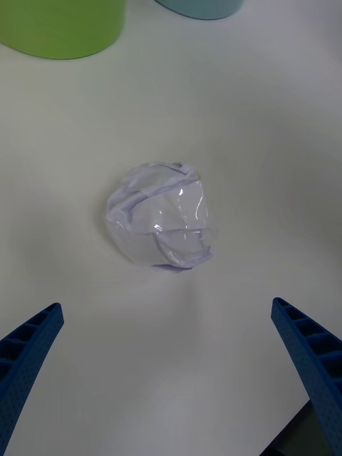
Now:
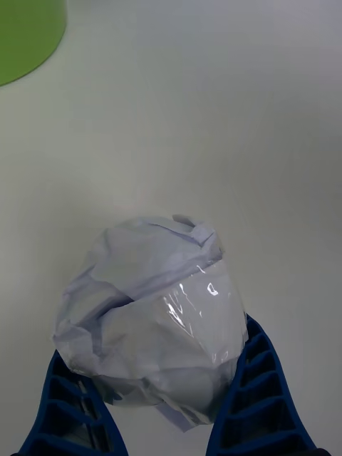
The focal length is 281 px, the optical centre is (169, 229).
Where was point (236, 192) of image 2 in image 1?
[229, 163]
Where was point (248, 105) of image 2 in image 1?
[246, 108]
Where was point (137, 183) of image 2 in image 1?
[164, 145]
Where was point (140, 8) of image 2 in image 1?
[178, 23]
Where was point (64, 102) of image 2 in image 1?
[118, 79]
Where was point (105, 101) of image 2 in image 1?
[147, 85]
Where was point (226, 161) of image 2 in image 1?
[225, 142]
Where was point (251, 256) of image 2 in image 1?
[234, 206]
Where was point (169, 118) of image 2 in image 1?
[190, 106]
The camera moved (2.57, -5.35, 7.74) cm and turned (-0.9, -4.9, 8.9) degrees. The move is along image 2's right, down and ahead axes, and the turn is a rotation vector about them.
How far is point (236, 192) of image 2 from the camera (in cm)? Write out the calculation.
In image 1: (229, 163)
Lens distortion: small
Without the rotation = (229, 163) rotated by (0.9, 4.9, -8.9) degrees = (243, 146)
Parallax in y = 146 − 192 = -46 px
Pixels from centre = 146 − 229 = -83 px
Depth = (focal length × move down − pixels from centre × move ahead) ÷ parallax = (281 × (-5.35) − (-83) × 7.74) ÷ (-46) = (-1503.35 − (-642.42)) ÷ (-46) = -860.93 ÷ (-46) = 18.7 cm
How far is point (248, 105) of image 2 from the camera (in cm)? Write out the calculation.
In image 1: (246, 108)
Lens distortion: small
Without the rotation = (246, 108) rotated by (0.9, 4.9, -8.9) degrees = (252, 87)
Parallax in y = 87 − 105 = -18 px
Pixels from centre = 87 − 229 = -142 px
Depth = (focal length × move down − pixels from centre × move ahead) ÷ parallax = (281 × (-5.35) − (-142) × 7.74) ÷ (-18) = (-1503.35 − (-1099.08)) ÷ (-18) = -404.27 ÷ (-18) = 22.5 cm
